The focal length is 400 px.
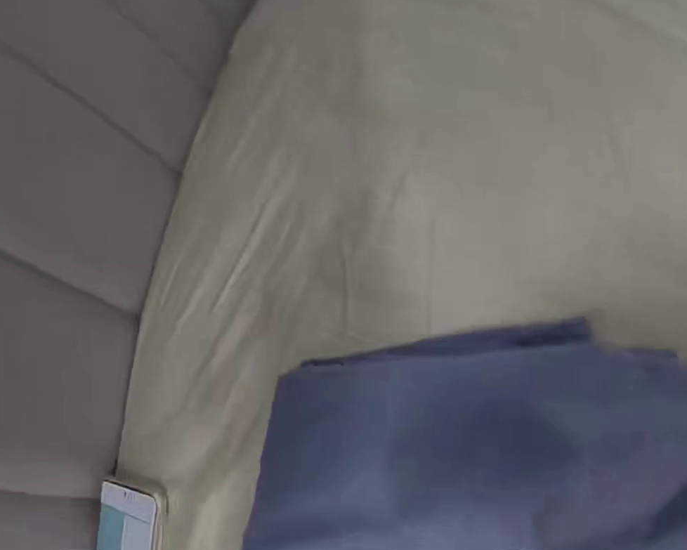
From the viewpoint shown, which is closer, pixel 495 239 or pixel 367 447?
pixel 367 447

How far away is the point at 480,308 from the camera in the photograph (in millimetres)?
180

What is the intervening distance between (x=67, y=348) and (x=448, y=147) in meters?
0.290

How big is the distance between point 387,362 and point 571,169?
14.3 centimetres

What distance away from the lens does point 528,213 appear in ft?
0.632

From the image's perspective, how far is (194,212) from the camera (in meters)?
0.336

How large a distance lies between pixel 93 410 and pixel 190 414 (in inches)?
3.47

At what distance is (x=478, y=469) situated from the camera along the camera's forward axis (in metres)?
0.142

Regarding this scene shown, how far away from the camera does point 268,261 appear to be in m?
0.259

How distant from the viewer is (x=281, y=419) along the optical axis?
0.639 ft

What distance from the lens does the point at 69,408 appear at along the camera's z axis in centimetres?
22.6

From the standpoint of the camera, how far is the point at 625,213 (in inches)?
6.68

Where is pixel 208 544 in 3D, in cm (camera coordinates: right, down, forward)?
(-7.3, 14.5, 17.4)

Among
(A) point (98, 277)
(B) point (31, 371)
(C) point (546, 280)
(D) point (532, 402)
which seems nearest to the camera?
(D) point (532, 402)

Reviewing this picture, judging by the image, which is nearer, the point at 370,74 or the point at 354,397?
the point at 354,397

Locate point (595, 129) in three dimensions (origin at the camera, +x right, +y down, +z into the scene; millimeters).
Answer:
(143, -91, 198)

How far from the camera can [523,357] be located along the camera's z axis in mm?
159

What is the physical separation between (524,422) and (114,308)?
0.979 feet

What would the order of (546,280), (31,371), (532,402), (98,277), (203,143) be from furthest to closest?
(203,143), (98,277), (31,371), (546,280), (532,402)

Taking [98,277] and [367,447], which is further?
[98,277]

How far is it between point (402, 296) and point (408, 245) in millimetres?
30

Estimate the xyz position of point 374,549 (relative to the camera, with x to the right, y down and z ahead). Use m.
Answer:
(0.016, 0.116, 0.143)

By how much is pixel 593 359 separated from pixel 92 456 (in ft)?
1.026
